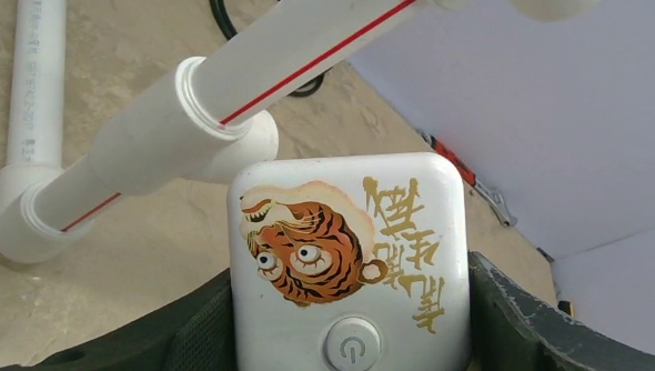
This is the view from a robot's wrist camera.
* **farther from lens, the spot at column 613, row 363 or the spot at column 20, row 246:** the spot at column 20, row 246
* **distant one of the spot at column 537, row 33, the spot at column 46, row 194:** the spot at column 537, row 33
* **depth at the spot at column 54, row 251:** 10.2 in
* **the spot at column 361, row 113 camera depth:** 23.6 in
* **est. distance the spot at column 454, row 359 to the spot at column 54, row 251:** 8.9 in
* **the spot at column 454, row 359 depth estimate:** 4.2 in
